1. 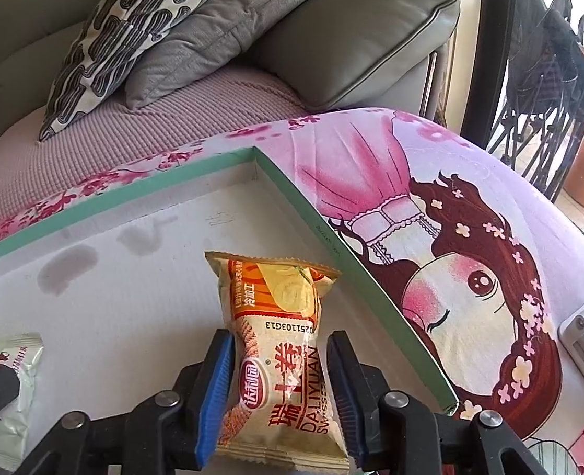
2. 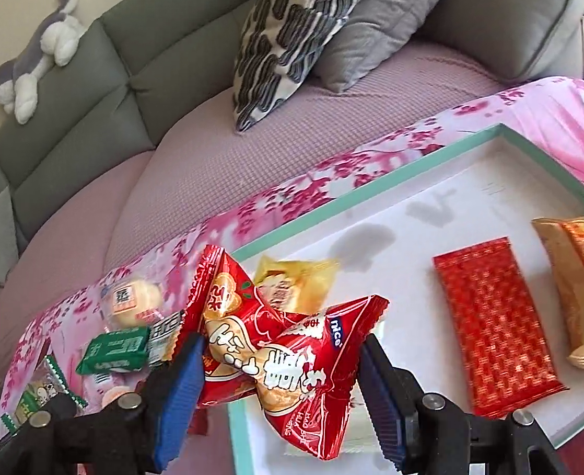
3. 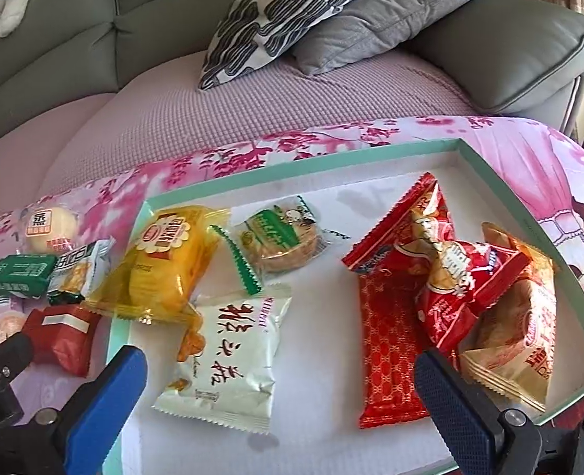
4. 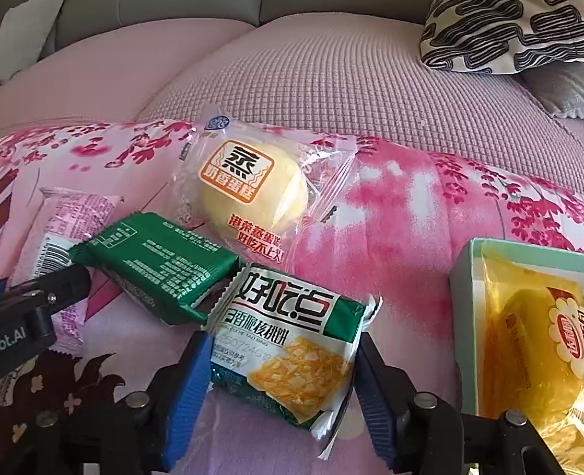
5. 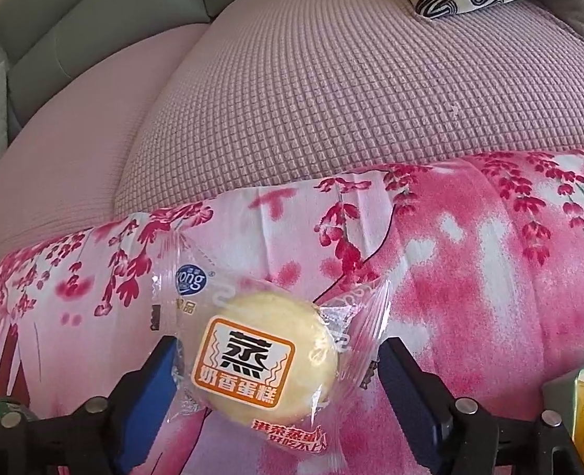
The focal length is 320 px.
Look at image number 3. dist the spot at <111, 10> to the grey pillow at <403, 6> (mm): 901
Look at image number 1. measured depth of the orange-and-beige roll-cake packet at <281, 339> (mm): 113
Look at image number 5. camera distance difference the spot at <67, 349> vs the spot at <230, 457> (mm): 56
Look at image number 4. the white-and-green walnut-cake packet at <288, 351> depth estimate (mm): 110
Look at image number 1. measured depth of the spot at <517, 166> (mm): 1004
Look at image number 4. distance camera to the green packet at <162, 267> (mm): 132
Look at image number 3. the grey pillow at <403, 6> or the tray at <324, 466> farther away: grey pillow
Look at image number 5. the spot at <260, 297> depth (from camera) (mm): 107
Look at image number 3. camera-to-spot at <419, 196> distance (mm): 175
